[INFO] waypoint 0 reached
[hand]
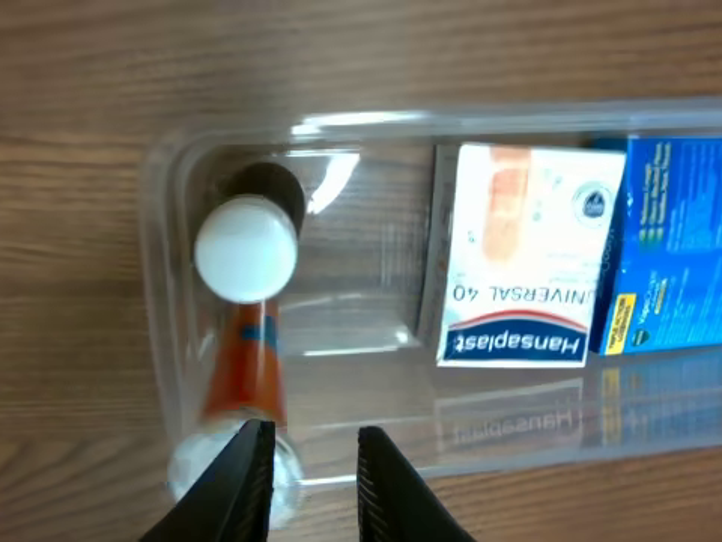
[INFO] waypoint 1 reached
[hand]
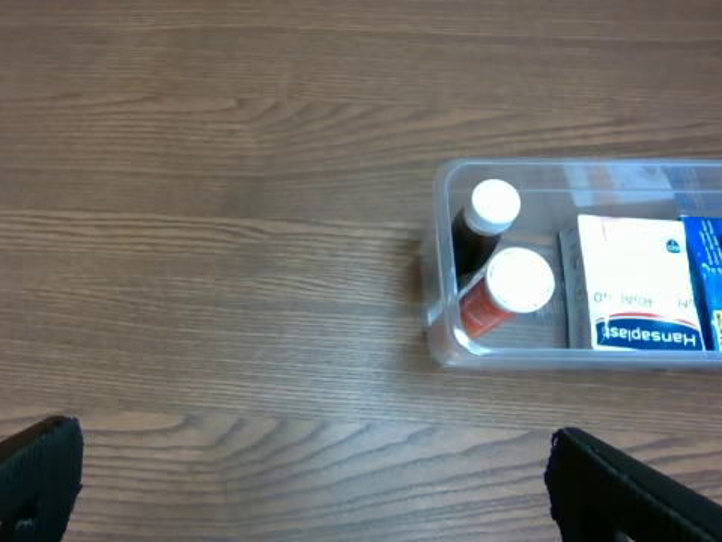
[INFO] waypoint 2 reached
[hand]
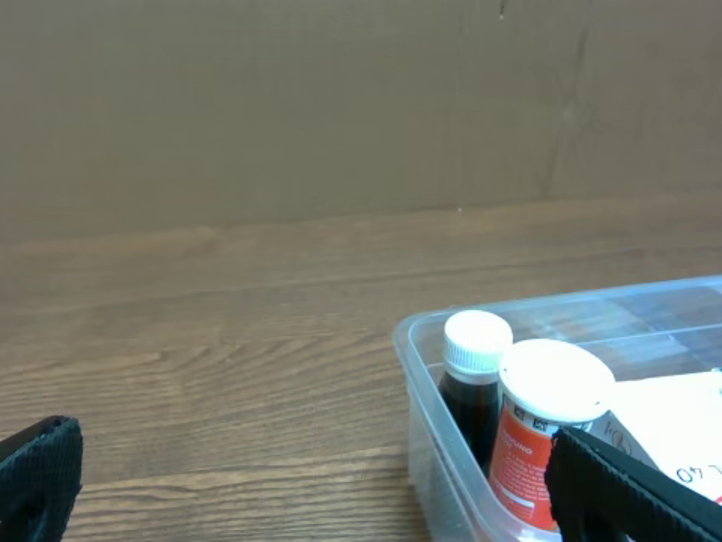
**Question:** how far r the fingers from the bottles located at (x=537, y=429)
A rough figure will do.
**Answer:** Something like 0.09 metres.

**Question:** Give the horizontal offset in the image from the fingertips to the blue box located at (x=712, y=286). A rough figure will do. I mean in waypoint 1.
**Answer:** I'd say 0.30 metres to the right.

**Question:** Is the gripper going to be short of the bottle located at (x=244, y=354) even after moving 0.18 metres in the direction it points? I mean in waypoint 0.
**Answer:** no

